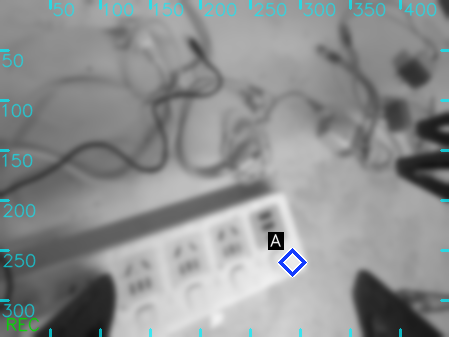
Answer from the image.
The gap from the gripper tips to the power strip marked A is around 17.2 centimetres.
